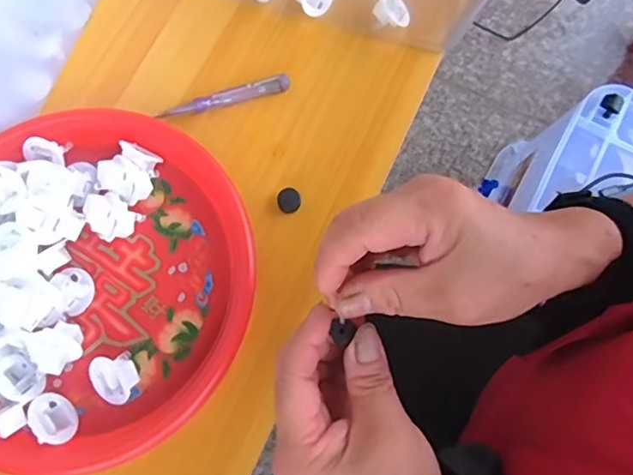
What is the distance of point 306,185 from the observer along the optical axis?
392mm

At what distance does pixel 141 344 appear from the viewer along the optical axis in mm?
356

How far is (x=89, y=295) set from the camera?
357 millimetres

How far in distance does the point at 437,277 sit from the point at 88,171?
27.3 centimetres

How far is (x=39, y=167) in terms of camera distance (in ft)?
1.161

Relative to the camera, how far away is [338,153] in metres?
0.399

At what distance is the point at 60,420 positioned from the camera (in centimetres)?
33.4

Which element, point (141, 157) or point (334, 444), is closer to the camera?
point (334, 444)

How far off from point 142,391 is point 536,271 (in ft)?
0.834

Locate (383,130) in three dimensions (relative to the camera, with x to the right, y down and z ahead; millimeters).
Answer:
(52, -84, 406)

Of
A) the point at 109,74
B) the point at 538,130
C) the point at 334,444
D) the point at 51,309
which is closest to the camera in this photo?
the point at 334,444

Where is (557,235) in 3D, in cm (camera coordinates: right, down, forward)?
(11.4, -0.2, 25.6)

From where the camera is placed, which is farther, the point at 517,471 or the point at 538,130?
the point at 538,130

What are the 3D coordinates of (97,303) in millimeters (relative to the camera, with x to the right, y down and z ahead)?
(-154, 46, 362)

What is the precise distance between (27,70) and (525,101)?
86.2 cm

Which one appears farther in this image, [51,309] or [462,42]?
[462,42]

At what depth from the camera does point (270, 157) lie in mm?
395

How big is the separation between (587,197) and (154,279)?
0.277 meters

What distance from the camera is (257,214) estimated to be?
1.256 feet

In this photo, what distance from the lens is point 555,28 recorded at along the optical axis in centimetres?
104.4

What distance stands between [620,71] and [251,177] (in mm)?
931

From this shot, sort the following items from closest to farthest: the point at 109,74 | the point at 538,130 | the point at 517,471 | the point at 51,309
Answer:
the point at 517,471, the point at 51,309, the point at 109,74, the point at 538,130

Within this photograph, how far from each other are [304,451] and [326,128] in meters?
0.243
